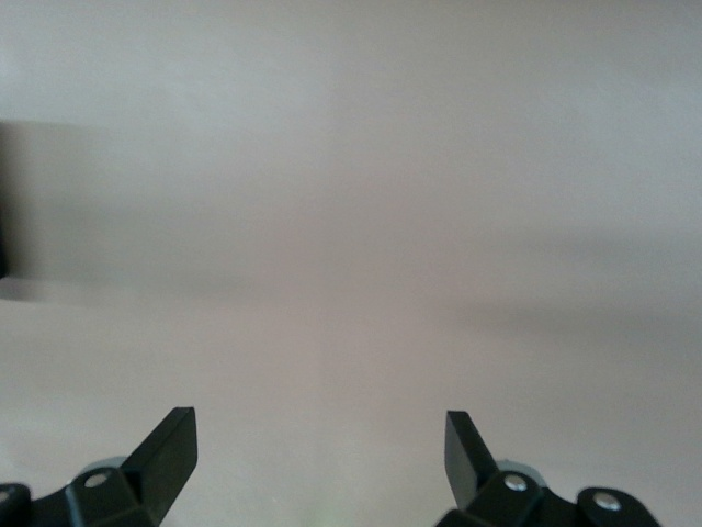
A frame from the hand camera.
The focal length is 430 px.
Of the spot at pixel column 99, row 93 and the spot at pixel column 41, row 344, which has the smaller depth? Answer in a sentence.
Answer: When the spot at pixel column 99, row 93 and the spot at pixel column 41, row 344 are compared by distance to the camera, the closer is the spot at pixel column 99, row 93.
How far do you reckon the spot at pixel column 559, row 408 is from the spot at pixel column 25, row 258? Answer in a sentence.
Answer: The spot at pixel column 25, row 258 lies at a distance from the spot at pixel column 559, row 408 of about 30.7 inches.
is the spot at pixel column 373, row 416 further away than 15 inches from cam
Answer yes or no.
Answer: Yes
